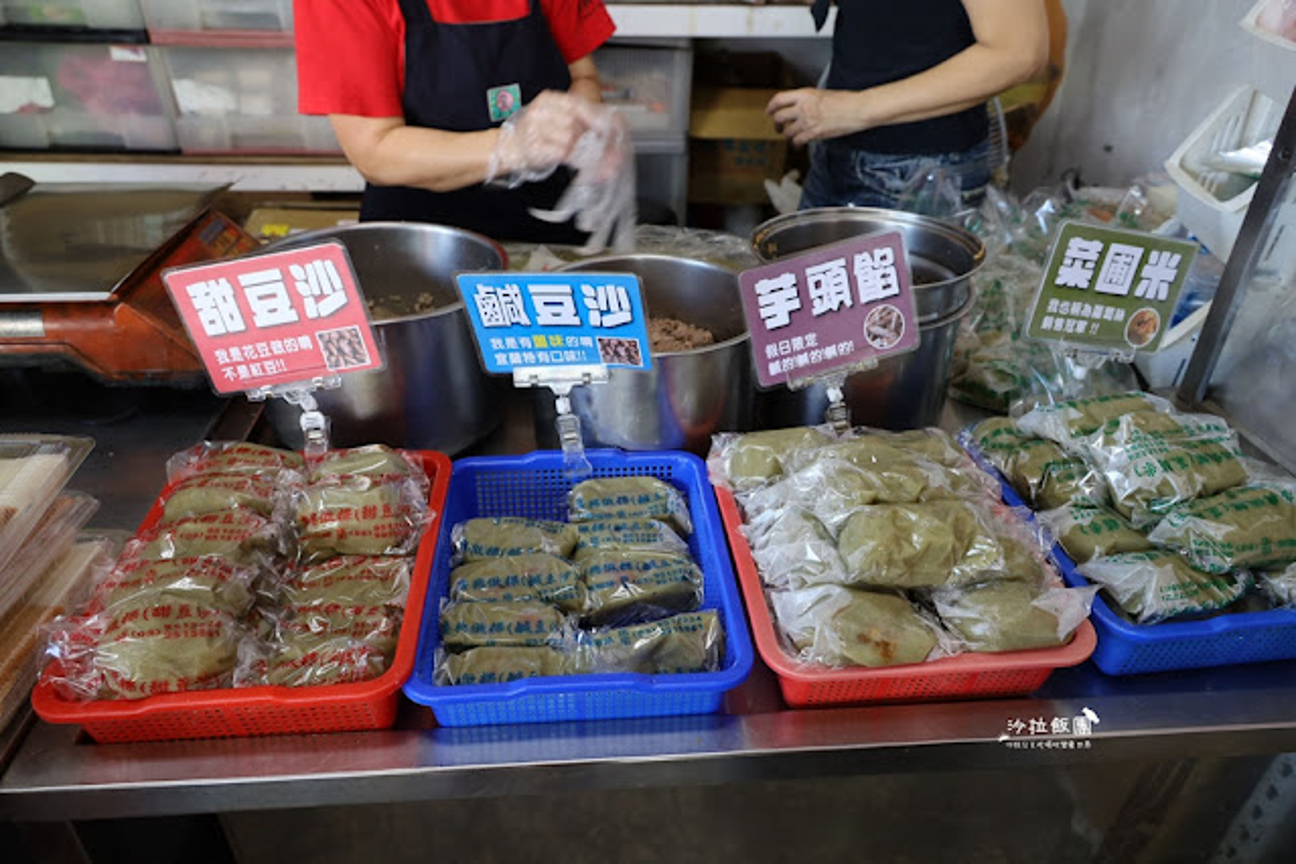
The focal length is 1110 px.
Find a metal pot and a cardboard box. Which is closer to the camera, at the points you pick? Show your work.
Metal pot: pixel (408, 343), depth ≈ 107.9 cm
Cardboard box: pixel (733, 147), depth ≈ 273.7 cm
Depths: 107.9 < 273.7
Closer to the camera: metal pot
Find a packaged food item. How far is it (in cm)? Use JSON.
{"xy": [1163, 585], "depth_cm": 93.4}
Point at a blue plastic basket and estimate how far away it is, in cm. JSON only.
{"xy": [581, 690], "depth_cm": 89.4}
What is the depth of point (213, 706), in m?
0.876
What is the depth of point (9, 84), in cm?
248.3
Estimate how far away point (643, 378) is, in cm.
107.7
